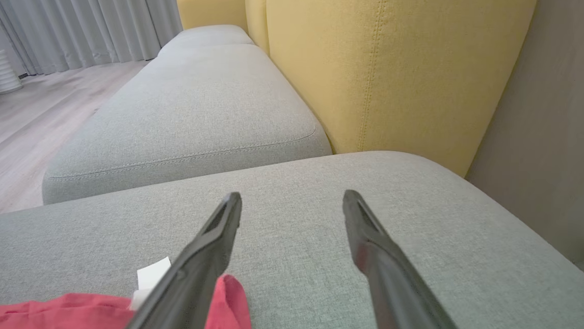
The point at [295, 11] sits 72.0 cm from the camera.
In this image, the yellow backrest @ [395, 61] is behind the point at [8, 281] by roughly 20.6 cm.
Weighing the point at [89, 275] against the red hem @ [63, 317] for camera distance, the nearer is the red hem @ [63, 317].
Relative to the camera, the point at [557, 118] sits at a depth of 39.7 cm.
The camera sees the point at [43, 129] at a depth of 145.6 cm.
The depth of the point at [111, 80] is 232.9 cm.
